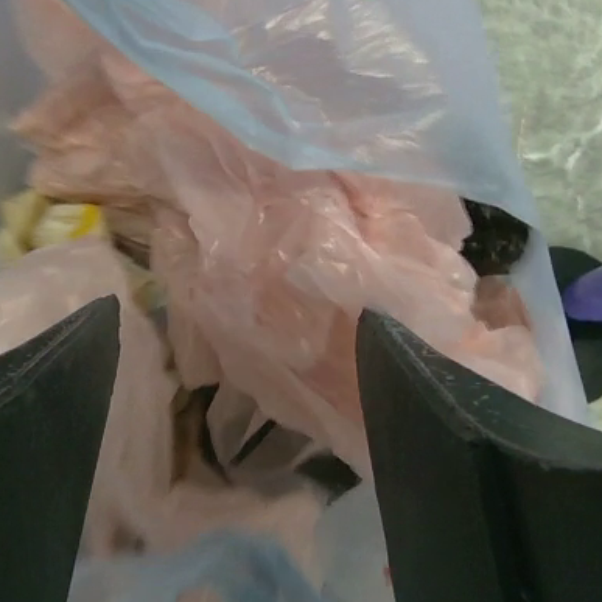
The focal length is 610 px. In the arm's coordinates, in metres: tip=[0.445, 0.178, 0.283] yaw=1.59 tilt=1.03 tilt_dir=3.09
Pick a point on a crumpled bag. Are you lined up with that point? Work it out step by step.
Crumpled bag: at (279, 207)
Going straight down, the gripper lands at: (231, 315)
Error right in the image ~ 0.011 m
Error up in the image ~ 0.027 m
Image right, in the arm's axes = (cos(yaw), sin(yaw)) = (cos(1.59), sin(1.59)) = (-0.019, 1.000)
Image up, in the arm's axes = (-sin(yaw), cos(yaw)) = (-1.000, -0.019)
Move = error right * image right + error up * image up = 0.011 * (-0.019, 1.000) + 0.027 * (-1.000, -0.019) = (-0.027, 0.010) m
Goal = tip + move = (0.445, 0.178) + (-0.027, 0.010) = (0.418, 0.188) m
Distance to move = sqrt((-0.027)**2 + 0.010**2) = 0.029 m
Lined up (within 0.02 m)? 0.029 >= 0.02, so no
